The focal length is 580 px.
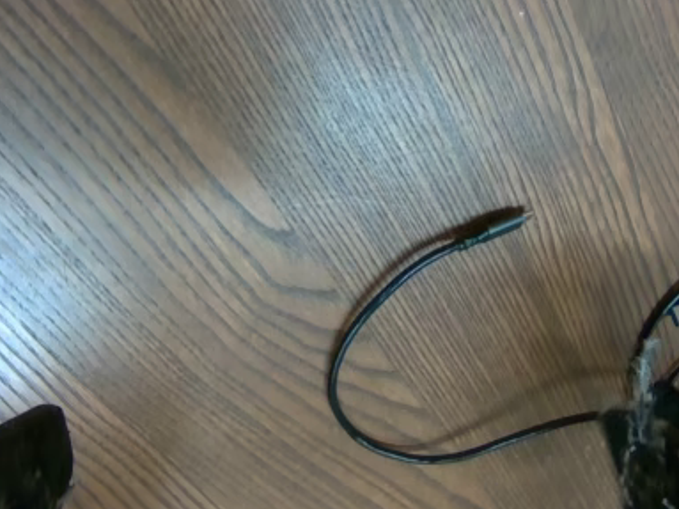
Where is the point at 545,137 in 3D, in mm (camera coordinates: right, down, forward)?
(99, -56, 273)

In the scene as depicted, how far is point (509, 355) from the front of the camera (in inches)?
12.58

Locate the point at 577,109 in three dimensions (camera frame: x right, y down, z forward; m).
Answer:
(0.114, -0.070, 0.271)

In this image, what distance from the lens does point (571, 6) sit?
251 mm

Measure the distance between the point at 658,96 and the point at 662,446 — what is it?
0.24 metres

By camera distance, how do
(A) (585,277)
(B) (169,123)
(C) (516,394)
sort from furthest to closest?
(C) (516,394) → (A) (585,277) → (B) (169,123)

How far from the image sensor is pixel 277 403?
0.981 feet

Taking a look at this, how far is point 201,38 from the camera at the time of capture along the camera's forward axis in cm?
22.4

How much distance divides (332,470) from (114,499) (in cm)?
11.4

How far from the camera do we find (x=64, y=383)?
0.883 ft

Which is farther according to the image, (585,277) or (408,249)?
(585,277)

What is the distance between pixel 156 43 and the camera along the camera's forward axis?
222 mm

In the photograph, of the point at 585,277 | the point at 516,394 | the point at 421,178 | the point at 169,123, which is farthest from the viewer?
the point at 516,394

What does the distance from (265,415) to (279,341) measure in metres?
0.04

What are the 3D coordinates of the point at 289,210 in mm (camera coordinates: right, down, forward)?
(-22, -20, 260)

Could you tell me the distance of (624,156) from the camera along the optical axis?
0.29 m

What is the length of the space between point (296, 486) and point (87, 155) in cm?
20.6

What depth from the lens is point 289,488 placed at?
0.32 m

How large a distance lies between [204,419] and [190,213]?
0.357 feet

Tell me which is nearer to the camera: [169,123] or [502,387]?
[169,123]

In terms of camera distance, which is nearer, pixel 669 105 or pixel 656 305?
pixel 669 105

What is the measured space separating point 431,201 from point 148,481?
20.2 centimetres

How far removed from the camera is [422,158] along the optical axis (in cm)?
26.4
